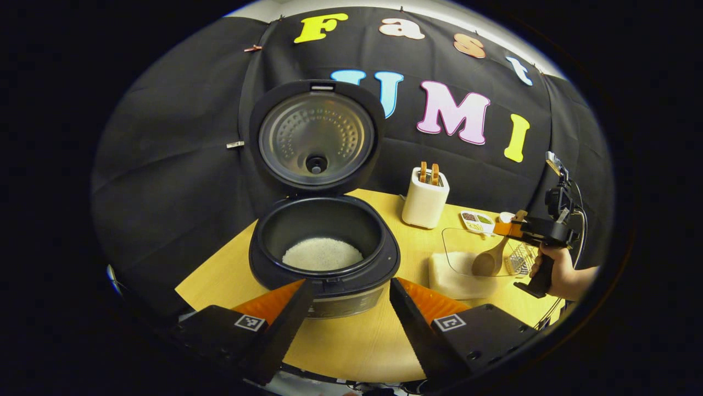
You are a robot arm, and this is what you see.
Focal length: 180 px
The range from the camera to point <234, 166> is 30.2 in.
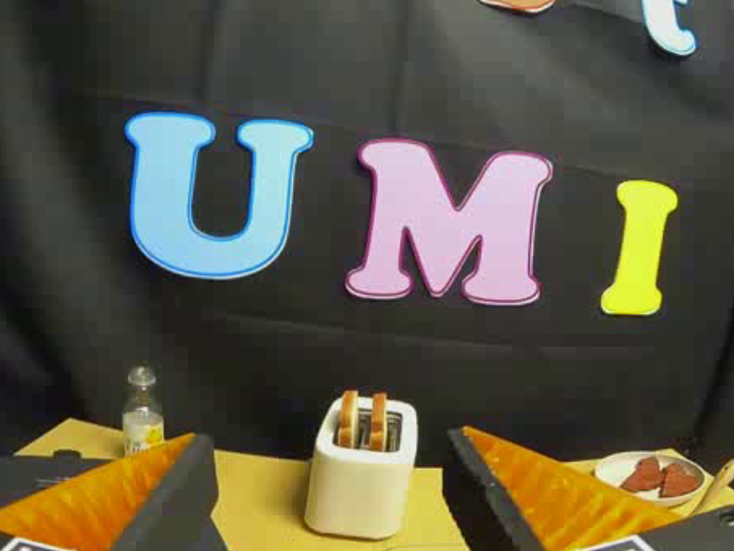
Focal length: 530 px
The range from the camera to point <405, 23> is 32.0 in.
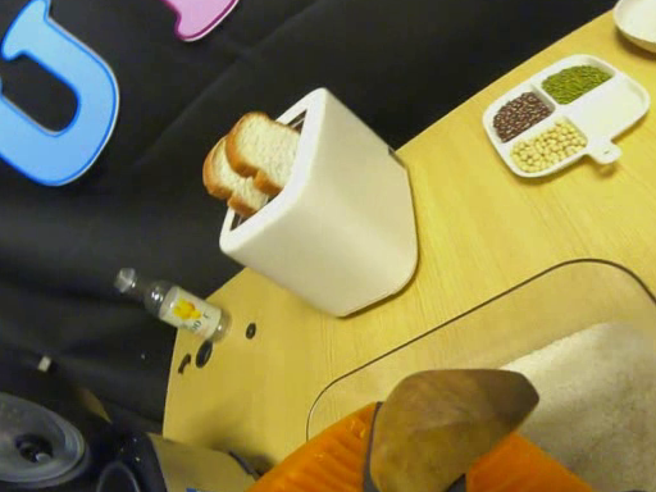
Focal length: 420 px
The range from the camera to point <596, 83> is 13.0 in.
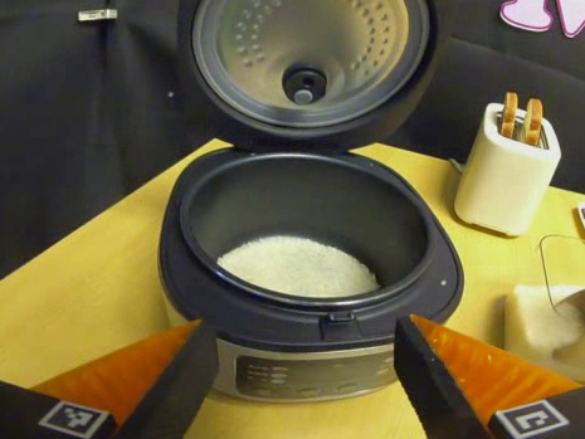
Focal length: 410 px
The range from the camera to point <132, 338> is 13.8 in.
